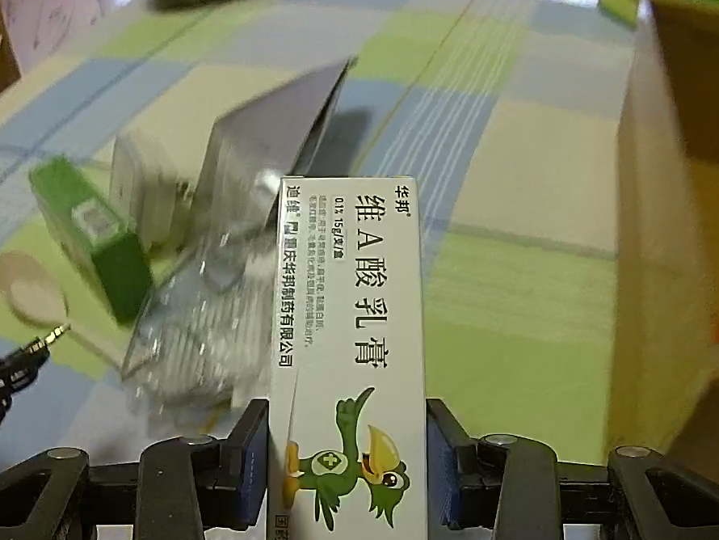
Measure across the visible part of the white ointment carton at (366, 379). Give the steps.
Real size ≈ 3.4 cm
Edges: (271, 379), (425, 379)
Size in pixels = 425 - 271 = 154 px
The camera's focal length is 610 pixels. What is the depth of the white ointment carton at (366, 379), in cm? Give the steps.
Distance = focal length · real size / size in pixels = 610 · 3.4 / 154 = 13.5 cm
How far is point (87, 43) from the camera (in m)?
0.64
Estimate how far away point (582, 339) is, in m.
0.31
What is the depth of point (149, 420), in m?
0.29
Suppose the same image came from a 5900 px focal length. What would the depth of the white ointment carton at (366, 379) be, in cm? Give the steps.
Distance = focal length · real size / size in pixels = 5900 · 3.4 / 154 = 130.3 cm
